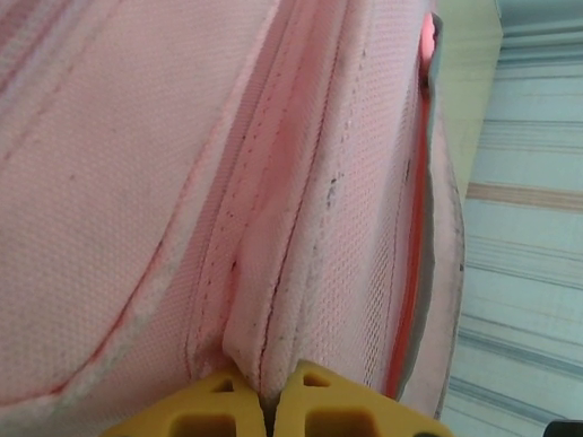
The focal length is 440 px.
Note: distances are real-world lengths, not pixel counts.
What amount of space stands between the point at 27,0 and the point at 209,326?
6.4 cm

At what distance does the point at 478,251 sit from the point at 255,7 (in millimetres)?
669

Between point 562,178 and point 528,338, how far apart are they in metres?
0.23

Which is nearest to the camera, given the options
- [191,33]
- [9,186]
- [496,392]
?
[9,186]

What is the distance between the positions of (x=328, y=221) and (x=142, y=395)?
5.0 cm

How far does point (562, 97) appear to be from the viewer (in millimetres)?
683

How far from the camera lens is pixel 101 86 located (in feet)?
0.23

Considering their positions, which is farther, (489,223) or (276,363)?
(489,223)

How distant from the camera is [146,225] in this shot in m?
0.08

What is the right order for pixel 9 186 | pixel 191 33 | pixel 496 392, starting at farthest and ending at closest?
pixel 496 392 → pixel 191 33 → pixel 9 186

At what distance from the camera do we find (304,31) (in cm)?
9.3

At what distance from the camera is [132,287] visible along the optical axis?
77 mm

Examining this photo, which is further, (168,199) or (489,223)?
(489,223)

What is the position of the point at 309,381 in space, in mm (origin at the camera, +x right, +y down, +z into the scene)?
(3, 30, 81)

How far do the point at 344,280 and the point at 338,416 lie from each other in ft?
0.08

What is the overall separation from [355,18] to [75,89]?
0.06 metres

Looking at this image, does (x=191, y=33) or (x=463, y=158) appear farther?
(x=463, y=158)

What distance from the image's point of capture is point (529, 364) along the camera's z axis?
2.020ft

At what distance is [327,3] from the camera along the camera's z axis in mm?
92

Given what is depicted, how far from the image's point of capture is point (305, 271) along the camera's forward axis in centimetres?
7.8

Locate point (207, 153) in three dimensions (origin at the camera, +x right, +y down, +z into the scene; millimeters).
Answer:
(-17, -13, 87)

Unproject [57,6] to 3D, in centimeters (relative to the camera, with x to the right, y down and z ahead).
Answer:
(-3.4, -3.1, 6.2)

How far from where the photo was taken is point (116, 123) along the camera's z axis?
71 millimetres
